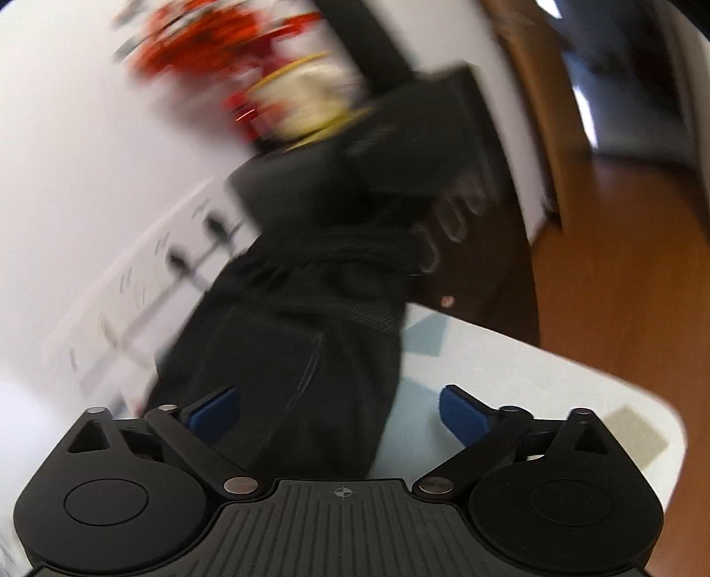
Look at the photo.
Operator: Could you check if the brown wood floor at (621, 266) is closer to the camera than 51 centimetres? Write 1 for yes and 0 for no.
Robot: 0
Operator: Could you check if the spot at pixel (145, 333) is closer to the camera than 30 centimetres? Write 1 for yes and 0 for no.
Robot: 0
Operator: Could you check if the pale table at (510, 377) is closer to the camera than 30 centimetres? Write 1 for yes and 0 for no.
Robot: 1
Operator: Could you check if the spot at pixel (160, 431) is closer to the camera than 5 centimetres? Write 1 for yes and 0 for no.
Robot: 0
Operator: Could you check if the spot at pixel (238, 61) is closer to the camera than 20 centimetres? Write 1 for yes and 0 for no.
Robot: 0
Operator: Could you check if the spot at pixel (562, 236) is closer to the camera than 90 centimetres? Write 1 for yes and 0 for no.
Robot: 0
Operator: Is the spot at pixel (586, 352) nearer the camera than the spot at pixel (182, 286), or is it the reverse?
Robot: The spot at pixel (182, 286)
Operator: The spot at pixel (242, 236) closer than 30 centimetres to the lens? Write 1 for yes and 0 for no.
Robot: 0
